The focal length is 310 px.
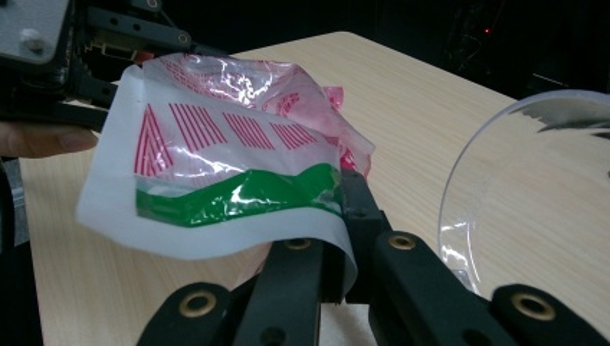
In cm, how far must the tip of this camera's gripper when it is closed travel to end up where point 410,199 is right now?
21.4

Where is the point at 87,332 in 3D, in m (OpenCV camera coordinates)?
(-0.142, 0.104, 0.203)

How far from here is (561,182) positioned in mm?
332

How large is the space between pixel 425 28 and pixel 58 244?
161.2 centimetres

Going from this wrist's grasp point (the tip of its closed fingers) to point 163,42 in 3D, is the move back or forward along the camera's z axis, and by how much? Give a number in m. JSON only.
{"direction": "forward", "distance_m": 0.063}

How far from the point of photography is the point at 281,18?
1331mm

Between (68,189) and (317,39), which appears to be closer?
(68,189)

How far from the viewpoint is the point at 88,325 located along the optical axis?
206 mm

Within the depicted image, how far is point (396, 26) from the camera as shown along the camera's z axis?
4.967 ft

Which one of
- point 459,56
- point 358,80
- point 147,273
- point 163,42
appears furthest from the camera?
point 459,56

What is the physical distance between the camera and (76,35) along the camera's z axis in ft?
0.459

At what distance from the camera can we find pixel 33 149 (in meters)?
0.150

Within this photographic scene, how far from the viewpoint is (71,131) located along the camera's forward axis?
15.1cm

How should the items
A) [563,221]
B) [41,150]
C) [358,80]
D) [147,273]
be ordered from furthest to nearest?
[358,80] > [563,221] > [147,273] > [41,150]

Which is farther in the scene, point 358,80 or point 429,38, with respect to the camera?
point 429,38

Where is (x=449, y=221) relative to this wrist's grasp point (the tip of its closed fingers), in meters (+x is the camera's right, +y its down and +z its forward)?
(0.051, 0.013, 0.016)

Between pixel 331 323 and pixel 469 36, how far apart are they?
2017mm

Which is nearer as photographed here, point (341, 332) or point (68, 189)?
point (341, 332)

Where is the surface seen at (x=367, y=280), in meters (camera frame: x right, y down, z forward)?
(0.016, 0.027, 0.080)

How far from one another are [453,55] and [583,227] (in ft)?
5.491

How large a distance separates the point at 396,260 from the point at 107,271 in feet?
0.806

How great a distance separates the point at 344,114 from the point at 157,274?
0.290 metres

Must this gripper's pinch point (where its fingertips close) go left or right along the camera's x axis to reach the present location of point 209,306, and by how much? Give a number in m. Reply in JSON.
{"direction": "left", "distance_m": 0.026}

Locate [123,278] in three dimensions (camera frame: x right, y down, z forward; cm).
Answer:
(-13.5, 7.9, 23.1)

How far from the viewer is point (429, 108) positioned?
439 mm

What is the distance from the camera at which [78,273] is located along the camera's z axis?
0.234 metres

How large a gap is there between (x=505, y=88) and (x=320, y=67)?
1507 millimetres
